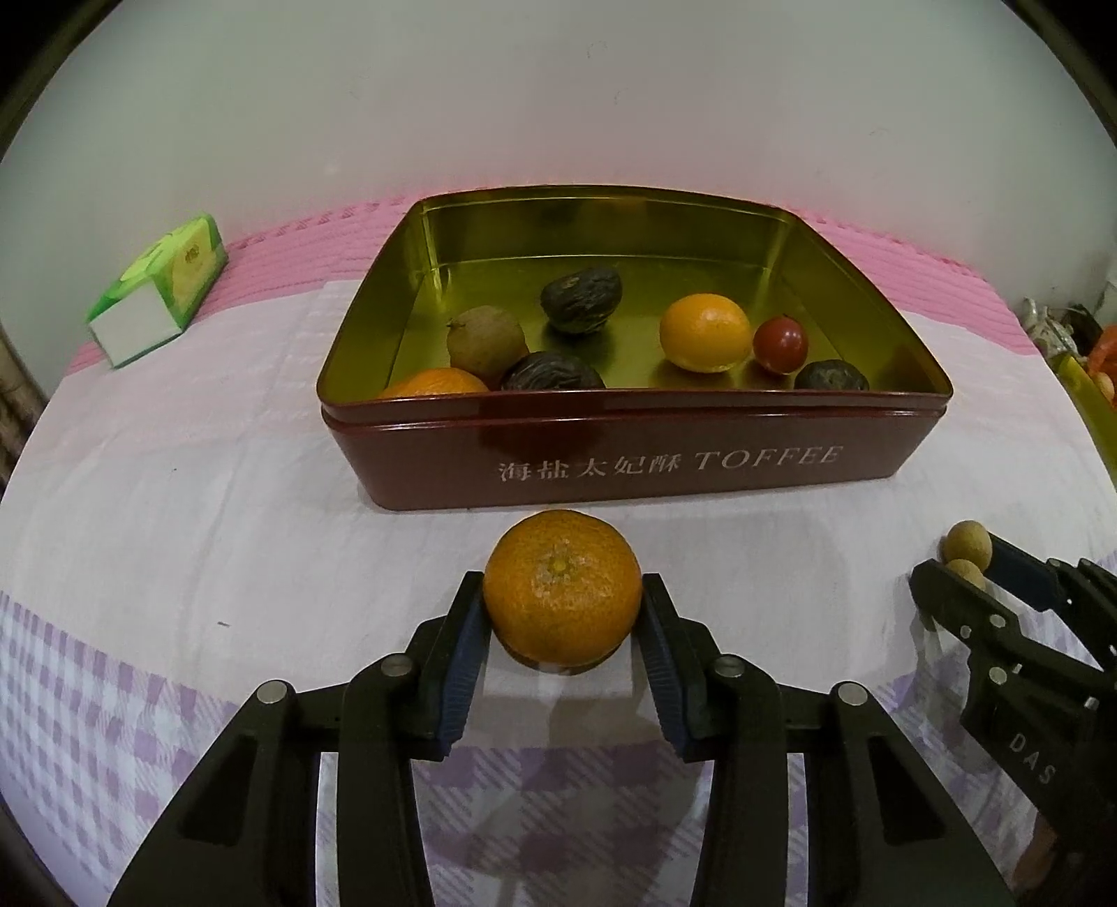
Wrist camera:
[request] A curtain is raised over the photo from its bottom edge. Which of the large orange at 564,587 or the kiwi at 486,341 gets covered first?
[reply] the large orange
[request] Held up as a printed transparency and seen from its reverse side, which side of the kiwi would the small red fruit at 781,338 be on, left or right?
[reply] left
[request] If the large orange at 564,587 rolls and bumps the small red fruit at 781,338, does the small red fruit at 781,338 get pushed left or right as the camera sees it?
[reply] right
